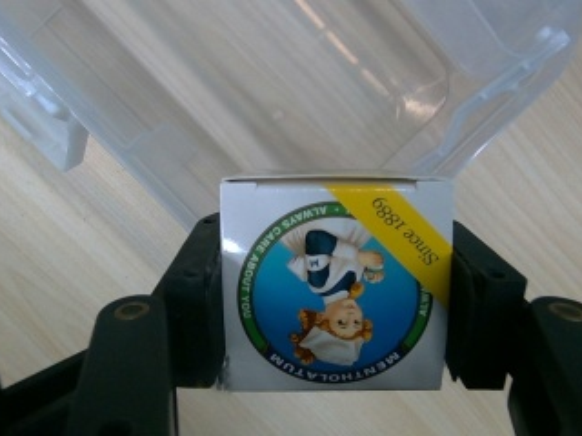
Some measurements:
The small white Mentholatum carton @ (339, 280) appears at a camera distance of 7.5 centimetres.
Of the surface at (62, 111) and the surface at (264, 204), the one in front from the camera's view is the surface at (264, 204).
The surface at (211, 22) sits 25.2 centimetres from the camera.
